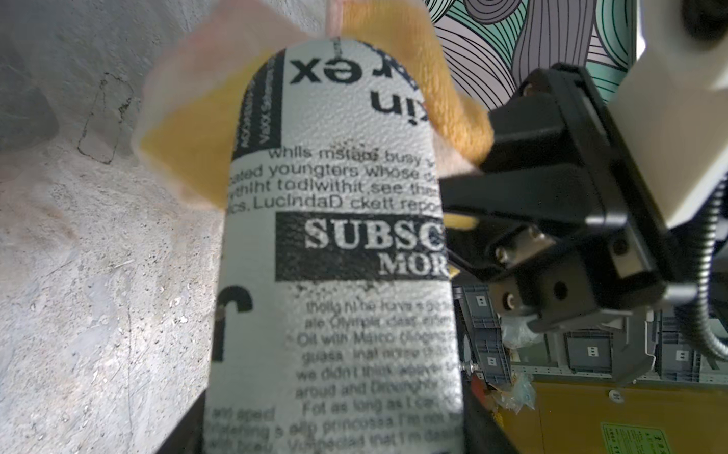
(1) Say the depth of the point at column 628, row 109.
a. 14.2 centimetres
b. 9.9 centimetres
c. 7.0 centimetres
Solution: a
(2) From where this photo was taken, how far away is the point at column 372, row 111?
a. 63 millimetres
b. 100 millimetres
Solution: b
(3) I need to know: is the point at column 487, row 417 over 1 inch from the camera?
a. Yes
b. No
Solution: a
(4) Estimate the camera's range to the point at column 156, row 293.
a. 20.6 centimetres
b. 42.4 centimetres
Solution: a
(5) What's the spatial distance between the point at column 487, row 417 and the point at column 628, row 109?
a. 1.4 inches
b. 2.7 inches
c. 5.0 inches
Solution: c
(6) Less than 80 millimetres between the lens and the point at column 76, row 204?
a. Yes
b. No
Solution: b
